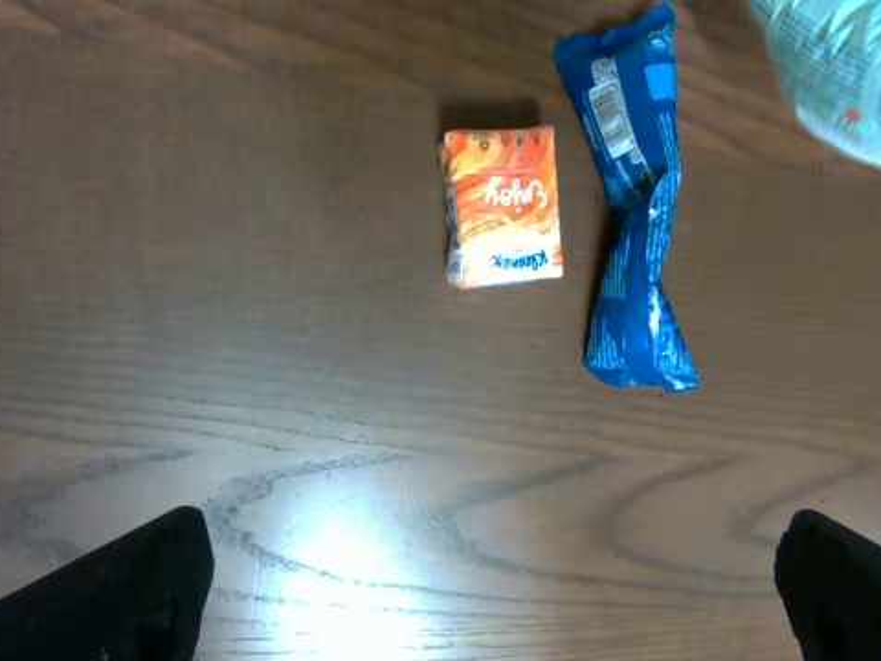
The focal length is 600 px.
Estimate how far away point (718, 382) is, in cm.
35.5
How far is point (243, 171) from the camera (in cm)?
27.8
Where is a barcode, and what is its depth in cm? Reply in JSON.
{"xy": [610, 112], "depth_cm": 29.2}
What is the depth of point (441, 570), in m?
0.33
